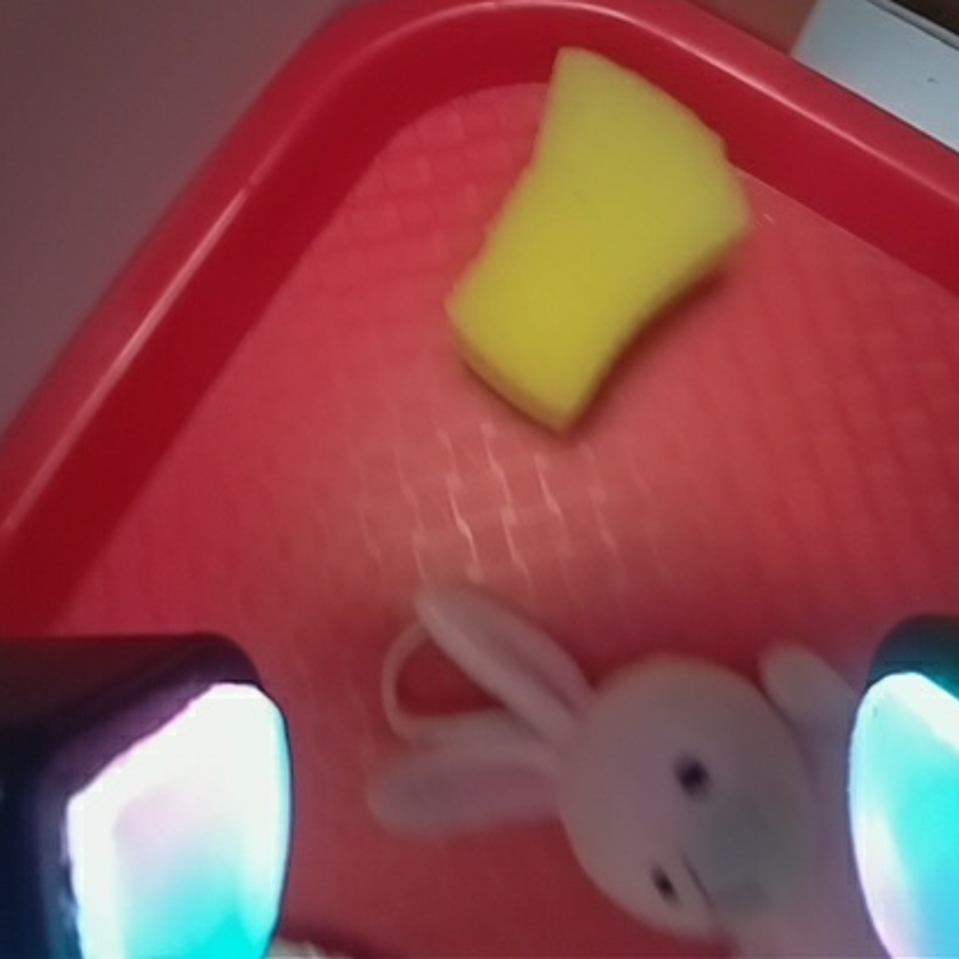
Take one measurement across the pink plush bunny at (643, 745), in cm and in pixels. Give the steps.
Physical size ≈ 3.5 cm
Endpoints: (616, 901), (660, 656)
Size in the image = √((660 − 616)² + (901 − 656)²) = 249 px
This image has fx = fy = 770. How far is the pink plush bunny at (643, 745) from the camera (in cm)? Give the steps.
Depth = focal length × physical size ÷ size in the image = 770 × 3.5 ÷ 249 = 10.8 cm
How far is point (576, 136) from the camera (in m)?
0.124
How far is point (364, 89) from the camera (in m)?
0.147
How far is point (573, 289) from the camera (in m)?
0.119
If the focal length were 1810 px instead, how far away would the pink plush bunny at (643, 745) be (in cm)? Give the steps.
Depth = focal length × physical size ÷ size in the image = 1810 × 3.5 ÷ 249 = 25.4 cm
